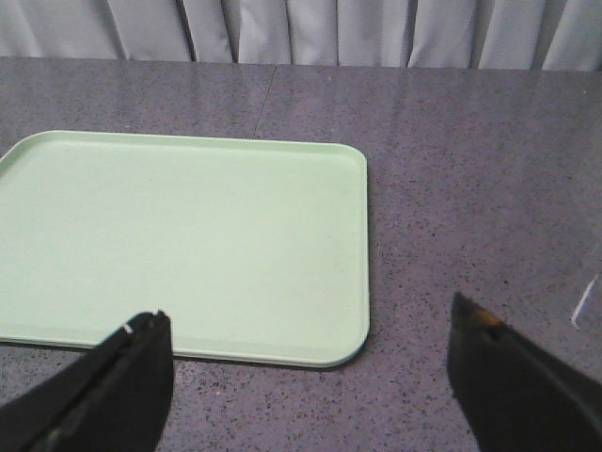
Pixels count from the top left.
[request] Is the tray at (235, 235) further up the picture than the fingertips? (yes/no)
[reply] Yes.
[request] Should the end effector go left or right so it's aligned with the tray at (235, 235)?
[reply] I'm going with left.
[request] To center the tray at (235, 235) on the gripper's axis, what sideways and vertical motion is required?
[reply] You'd move 2.3 inches to the left and 3.4 inches down.
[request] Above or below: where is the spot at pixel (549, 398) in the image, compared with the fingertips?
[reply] In the image, the spot at pixel (549, 398) is below the fingertips.
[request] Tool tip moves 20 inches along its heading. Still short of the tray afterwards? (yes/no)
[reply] No
